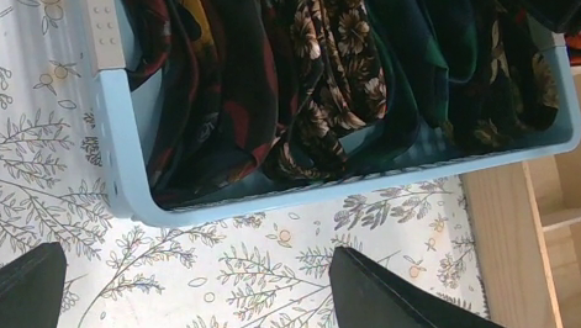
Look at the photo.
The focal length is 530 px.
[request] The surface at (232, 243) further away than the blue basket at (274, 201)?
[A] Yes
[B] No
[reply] [A]
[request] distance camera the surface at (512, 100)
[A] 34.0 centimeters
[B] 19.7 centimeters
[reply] [A]
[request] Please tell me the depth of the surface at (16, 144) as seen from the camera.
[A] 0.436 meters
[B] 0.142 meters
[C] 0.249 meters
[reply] [C]
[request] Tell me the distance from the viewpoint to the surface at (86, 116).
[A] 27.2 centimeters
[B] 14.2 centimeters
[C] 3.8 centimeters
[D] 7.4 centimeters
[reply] [A]
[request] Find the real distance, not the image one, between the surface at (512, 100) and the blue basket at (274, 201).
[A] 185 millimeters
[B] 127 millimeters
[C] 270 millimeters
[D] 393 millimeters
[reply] [A]
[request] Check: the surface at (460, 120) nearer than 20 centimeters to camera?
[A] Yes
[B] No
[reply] [B]
